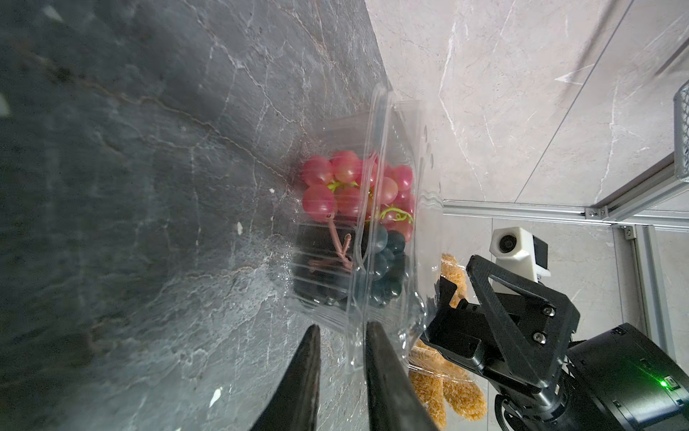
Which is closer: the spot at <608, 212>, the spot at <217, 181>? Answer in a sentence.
Of the spot at <217, 181> and the spot at <608, 212>, the one nearer the lens is the spot at <217, 181>.
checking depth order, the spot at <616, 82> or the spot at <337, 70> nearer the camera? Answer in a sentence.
Of the spot at <616, 82> and the spot at <337, 70>, the one in front from the camera's view is the spot at <337, 70>.
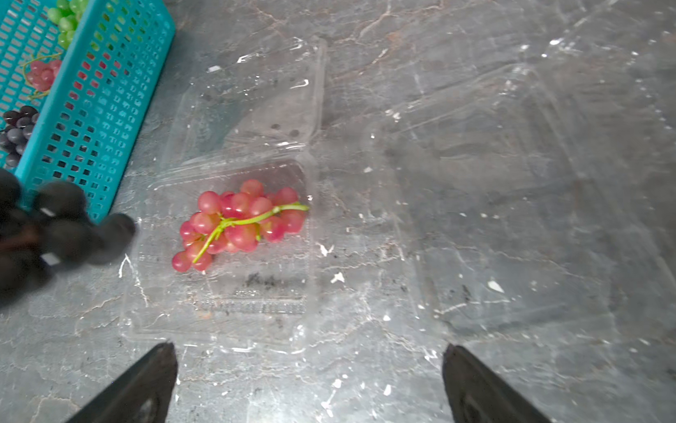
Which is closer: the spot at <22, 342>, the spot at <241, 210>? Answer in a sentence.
Of the spot at <241, 210> and the spot at <22, 342>, the one nearer the lens is the spot at <241, 210>.
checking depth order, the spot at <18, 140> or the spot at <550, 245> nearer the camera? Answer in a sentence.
Of the spot at <18, 140> and the spot at <550, 245>, the one in front from the camera's view is the spot at <550, 245>.
